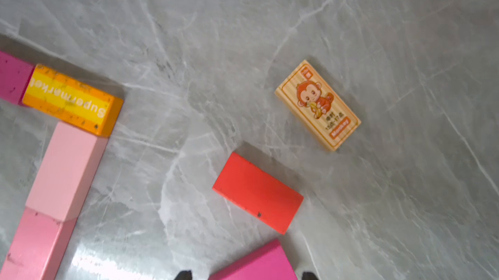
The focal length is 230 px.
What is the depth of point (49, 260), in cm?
15.9
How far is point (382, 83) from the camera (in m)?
0.185
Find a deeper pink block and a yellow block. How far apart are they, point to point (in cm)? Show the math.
Deeper pink block: at (6, 75), depth: about 15.9 cm
Yellow block: at (84, 106), depth: about 16.2 cm
Difference across the image: about 5.6 cm
Depth difference = 16.2 - 15.9 = 0.3 cm
Straight-line distance = sqrt(difference across the image^2 + depth difference^2) = sqrt(5.6^2 + 0.3^2) = 5.6 cm
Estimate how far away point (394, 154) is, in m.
0.185
